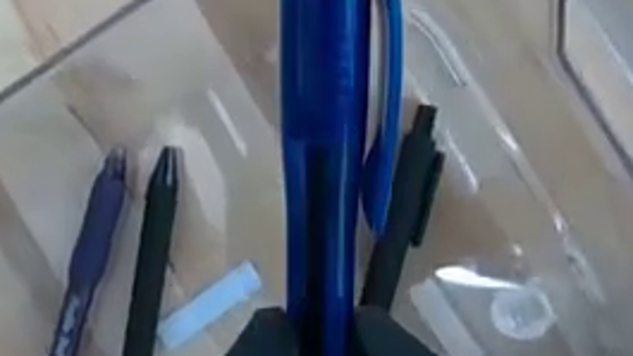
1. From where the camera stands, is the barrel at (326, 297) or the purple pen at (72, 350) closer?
The barrel is closest.
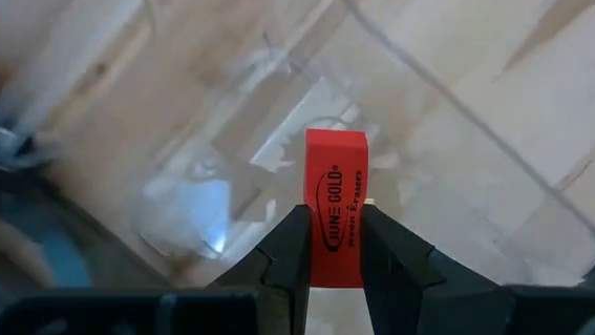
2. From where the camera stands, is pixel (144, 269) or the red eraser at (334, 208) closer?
The red eraser at (334, 208) is closest.
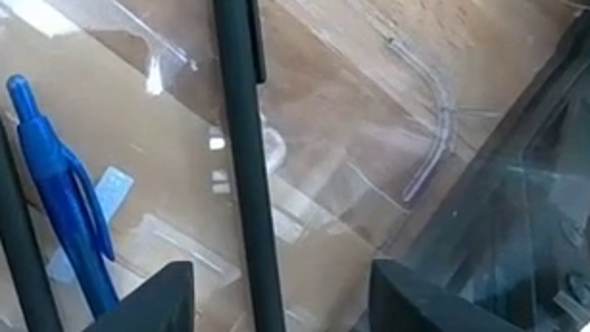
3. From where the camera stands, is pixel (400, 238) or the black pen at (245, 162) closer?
The black pen at (245, 162) is closest.
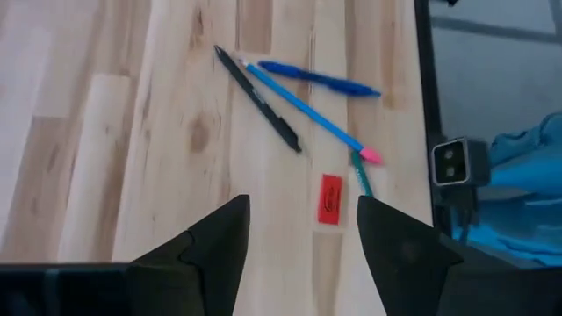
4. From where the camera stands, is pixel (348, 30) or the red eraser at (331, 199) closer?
The red eraser at (331, 199) is closest.
